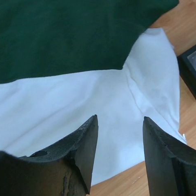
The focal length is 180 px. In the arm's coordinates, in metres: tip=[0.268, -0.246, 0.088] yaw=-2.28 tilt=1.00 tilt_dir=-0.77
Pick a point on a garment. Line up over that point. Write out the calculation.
Garment: at (68, 102)
Where the gripper would land: (114, 119)
Gap right in the picture ≈ -0.051 m
Gap up in the picture ≈ 0.018 m
Picture right, in the arm's axes = (cos(yaw), sin(yaw)) = (cos(-2.28), sin(-2.28)) = (-0.651, -0.759)
Picture up, in the arm's axes = (-sin(yaw), cos(yaw)) = (0.759, -0.651)
Move = gap right × picture right + gap up × picture up = -0.051 × (-0.651, -0.759) + 0.018 × (0.759, -0.651) = (0.047, 0.027) m
New position = tip + move = (0.268, -0.246) + (0.047, 0.027) = (0.315, -0.219) m
Distance to move = √(0.047² + 0.027²) = 0.054 m
Lined up already (within 0.02 m)? 0.054 ≥ 0.02, so no
